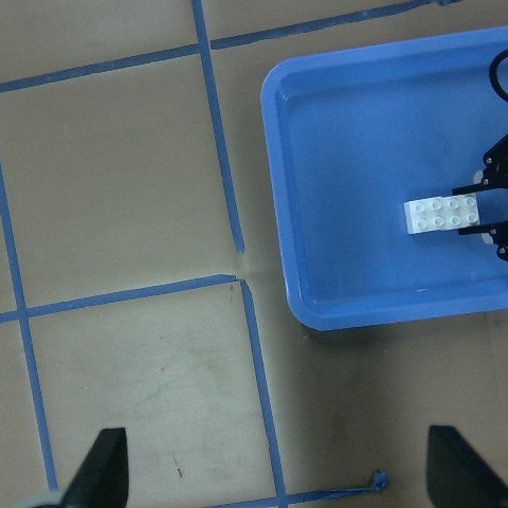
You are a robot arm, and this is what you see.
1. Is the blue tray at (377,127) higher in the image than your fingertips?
yes
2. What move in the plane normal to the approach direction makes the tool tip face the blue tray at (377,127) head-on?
right by 12.6 cm; up by 15.2 cm
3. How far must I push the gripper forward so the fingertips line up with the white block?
about 32.6 cm
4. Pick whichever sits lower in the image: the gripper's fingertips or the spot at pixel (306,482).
the spot at pixel (306,482)
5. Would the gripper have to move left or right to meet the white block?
right
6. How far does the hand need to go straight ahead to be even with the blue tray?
about 35.7 cm
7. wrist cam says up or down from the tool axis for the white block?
up
